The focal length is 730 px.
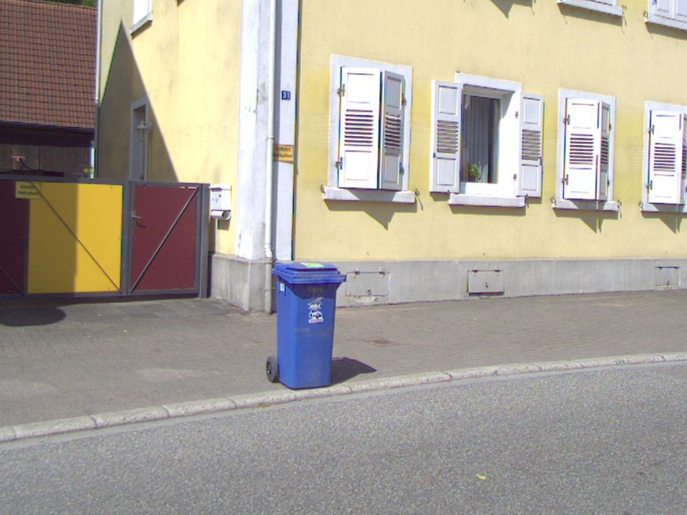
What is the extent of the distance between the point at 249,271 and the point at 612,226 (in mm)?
6646

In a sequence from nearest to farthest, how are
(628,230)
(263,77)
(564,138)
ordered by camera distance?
1. (263,77)
2. (564,138)
3. (628,230)

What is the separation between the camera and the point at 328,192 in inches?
372

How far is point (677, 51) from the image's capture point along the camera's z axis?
13.0 meters

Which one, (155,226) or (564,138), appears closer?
(155,226)

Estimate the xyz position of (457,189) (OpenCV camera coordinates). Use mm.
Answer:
(1638, -950, 10561)

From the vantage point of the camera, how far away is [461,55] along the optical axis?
1048cm

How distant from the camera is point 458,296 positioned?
416 inches

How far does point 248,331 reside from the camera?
302 inches

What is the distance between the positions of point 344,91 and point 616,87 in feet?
17.7

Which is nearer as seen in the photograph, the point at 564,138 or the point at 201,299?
the point at 201,299

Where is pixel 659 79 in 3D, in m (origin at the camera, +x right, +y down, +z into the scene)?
(5.51, -3.00, 12.73)

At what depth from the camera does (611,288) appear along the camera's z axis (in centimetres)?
1200

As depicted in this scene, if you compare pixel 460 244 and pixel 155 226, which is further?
pixel 460 244

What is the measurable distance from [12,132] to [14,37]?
476cm

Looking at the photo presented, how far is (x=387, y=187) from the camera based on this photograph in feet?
32.7

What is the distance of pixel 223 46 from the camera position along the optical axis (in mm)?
9584

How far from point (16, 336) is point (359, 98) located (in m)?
5.00

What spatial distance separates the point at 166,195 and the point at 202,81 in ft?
5.83

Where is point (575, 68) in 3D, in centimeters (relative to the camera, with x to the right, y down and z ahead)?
(374, -294, 1167)

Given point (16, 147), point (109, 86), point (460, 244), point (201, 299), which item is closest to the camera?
point (201, 299)

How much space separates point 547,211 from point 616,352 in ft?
14.9

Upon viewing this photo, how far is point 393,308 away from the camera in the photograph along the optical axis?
9628mm
